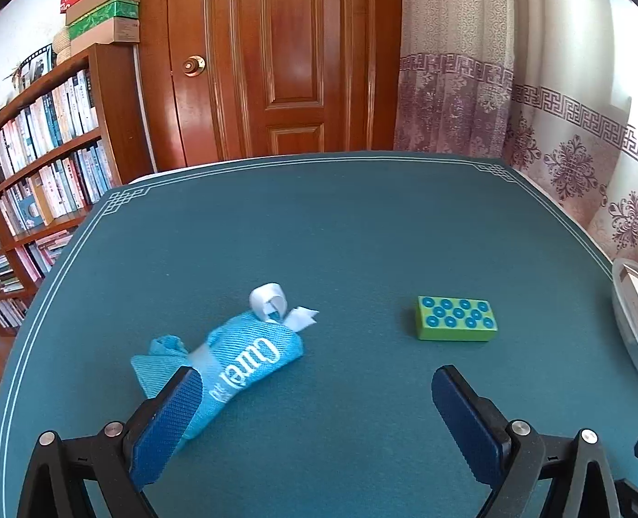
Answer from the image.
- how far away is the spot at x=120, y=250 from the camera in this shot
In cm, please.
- 26.4 cm
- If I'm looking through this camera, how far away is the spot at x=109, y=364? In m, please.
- 0.160 m
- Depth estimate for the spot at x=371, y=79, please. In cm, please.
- 78.9 cm
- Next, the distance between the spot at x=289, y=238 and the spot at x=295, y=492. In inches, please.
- 8.4 in
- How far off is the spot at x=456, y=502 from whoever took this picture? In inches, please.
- 3.8 in
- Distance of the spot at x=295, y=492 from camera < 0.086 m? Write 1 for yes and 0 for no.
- 0
